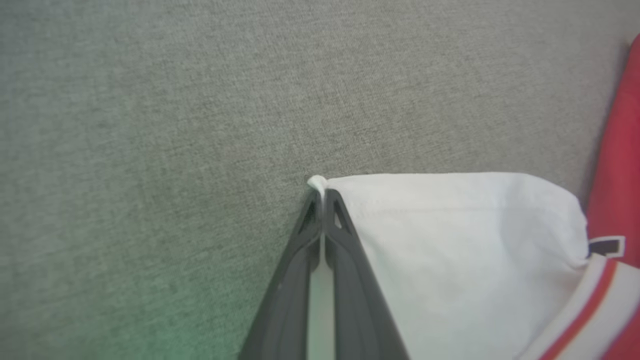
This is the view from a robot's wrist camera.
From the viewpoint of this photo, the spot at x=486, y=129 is 0.130 metres away.
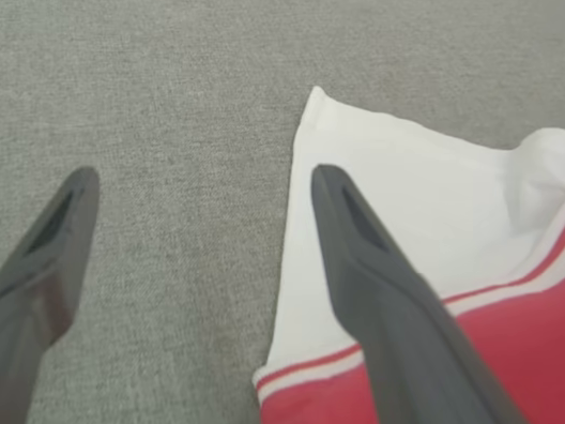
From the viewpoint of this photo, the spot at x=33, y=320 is 0.075 metres away.
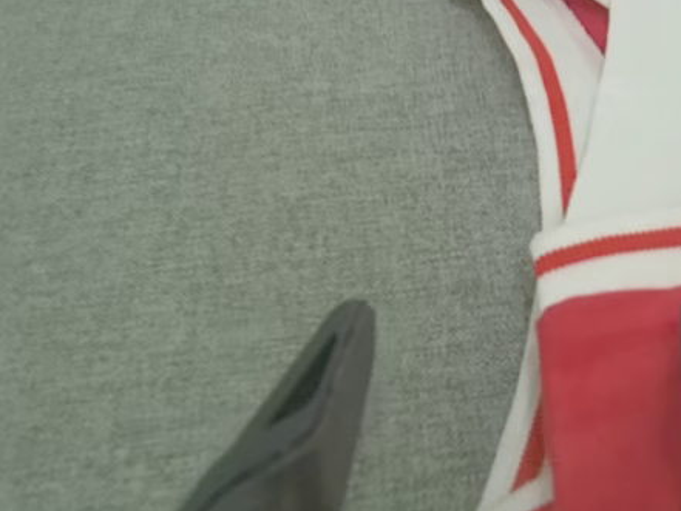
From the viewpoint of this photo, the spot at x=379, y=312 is 0.140 metres away.
